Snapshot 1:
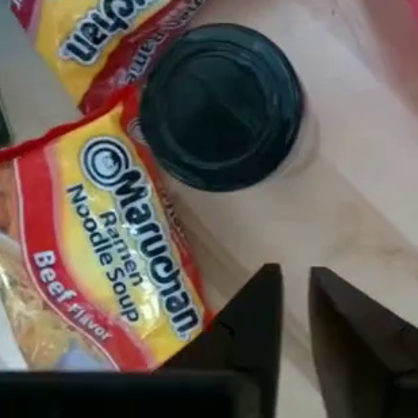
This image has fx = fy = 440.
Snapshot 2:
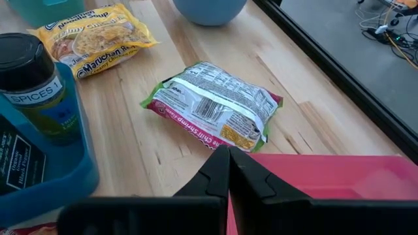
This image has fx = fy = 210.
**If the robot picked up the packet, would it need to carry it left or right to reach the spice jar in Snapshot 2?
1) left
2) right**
1

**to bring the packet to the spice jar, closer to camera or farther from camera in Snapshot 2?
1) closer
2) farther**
1

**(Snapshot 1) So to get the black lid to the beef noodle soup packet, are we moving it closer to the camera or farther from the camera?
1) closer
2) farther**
2

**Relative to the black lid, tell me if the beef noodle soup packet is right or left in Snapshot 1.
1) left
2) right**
1

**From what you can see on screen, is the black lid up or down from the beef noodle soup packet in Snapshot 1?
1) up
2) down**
1

